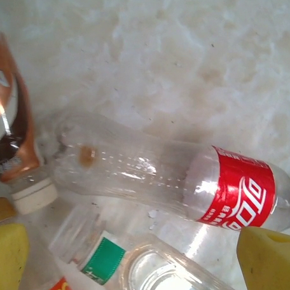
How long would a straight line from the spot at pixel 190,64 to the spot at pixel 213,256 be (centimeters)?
Looks like 18.8cm.
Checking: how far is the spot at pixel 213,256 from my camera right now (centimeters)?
The depth is 22.9cm.
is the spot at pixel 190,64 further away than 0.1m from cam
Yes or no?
yes
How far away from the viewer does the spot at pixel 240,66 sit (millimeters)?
Looks like 275mm.
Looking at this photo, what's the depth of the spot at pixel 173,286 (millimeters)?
The camera is 217mm from the spot at pixel 173,286.
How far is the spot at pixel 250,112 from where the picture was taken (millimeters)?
267mm or so.
